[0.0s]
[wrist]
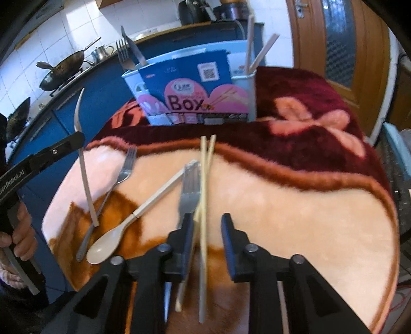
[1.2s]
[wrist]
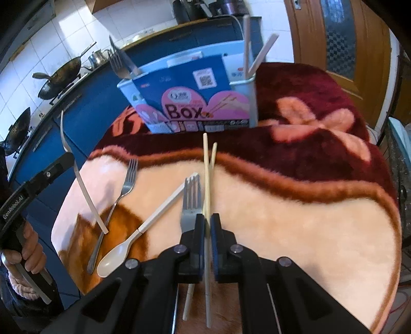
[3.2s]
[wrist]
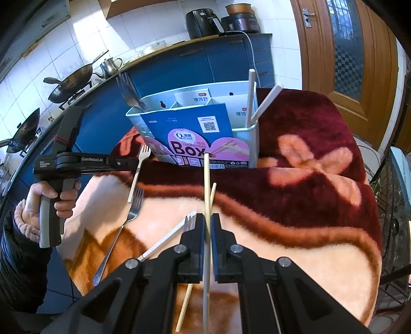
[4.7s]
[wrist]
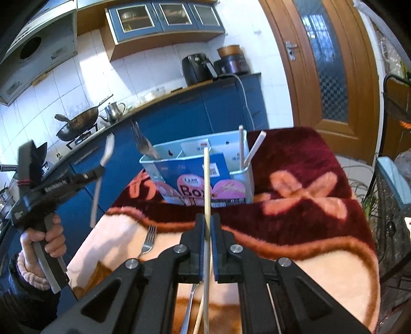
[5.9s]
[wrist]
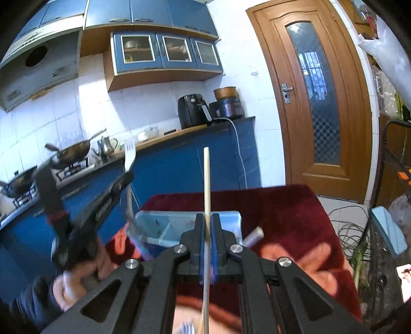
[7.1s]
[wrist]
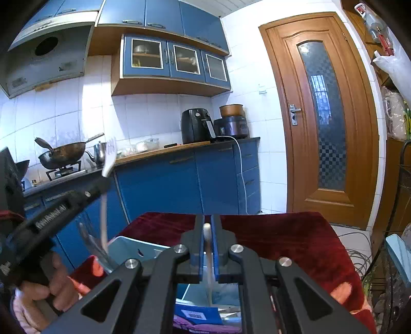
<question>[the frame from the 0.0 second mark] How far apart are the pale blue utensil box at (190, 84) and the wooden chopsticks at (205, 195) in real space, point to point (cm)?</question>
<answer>about 13.3 cm</answer>
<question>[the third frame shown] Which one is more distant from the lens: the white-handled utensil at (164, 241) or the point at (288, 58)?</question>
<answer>the point at (288, 58)</answer>
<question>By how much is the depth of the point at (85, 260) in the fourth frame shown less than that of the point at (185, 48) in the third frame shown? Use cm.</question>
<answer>38.2 cm</answer>
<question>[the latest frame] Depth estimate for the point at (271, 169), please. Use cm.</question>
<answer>about 140.5 cm</answer>
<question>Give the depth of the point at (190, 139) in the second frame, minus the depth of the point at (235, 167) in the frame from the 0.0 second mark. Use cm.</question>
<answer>5.5 cm</answer>
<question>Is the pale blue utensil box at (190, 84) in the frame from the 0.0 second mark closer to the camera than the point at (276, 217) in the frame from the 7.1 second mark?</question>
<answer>yes</answer>
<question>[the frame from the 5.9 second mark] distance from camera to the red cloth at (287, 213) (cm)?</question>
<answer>about 33.6 cm</answer>
